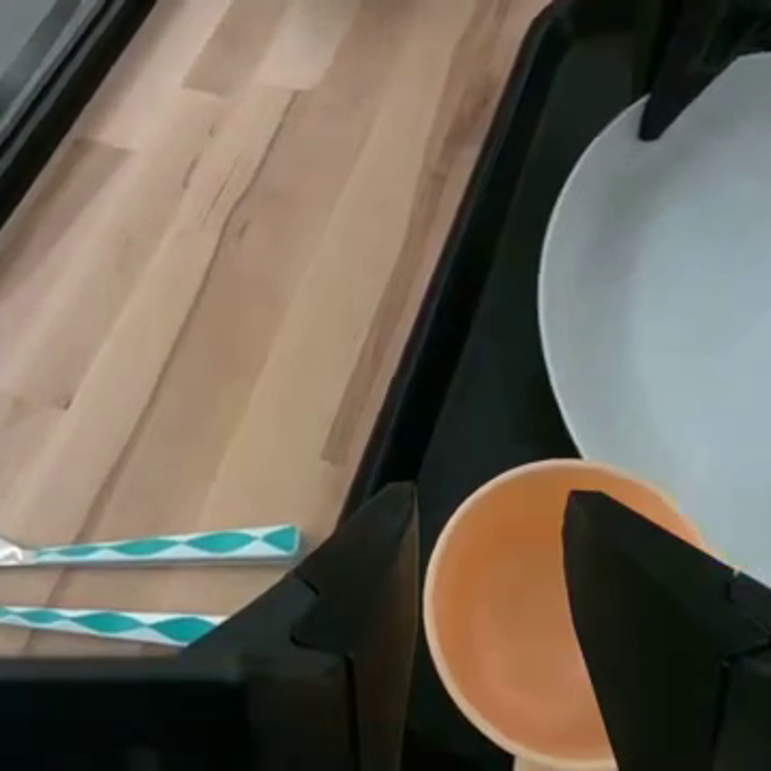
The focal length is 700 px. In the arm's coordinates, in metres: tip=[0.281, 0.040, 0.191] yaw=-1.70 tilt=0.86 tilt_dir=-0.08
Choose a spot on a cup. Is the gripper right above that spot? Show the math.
Cup: at (495, 600)
Going straight down, the gripper lands at: (484, 647)
Error right in the image ~ 0.005 m
Error up in the image ~ 0.015 m
Image right, in the arm's axes = (cos(yaw), sin(yaw)) = (cos(-1.70), sin(-1.70)) = (-0.129, -0.992)
Image up, in the arm's axes = (-sin(yaw), cos(yaw)) = (0.992, -0.129)
Move = error right * image right + error up * image up = 0.005 * (-0.129, -0.992) + 0.015 * (0.992, -0.129) = (0.014, -0.007) m
Goal = tip + move = (0.281, 0.040) + (0.014, -0.007) = (0.295, 0.033) m
Distance to move = sqrt(0.014**2 + (-0.007)**2) = 0.016 m
Lined up (within 0.02 m)? 0.016 < 0.02, so yes
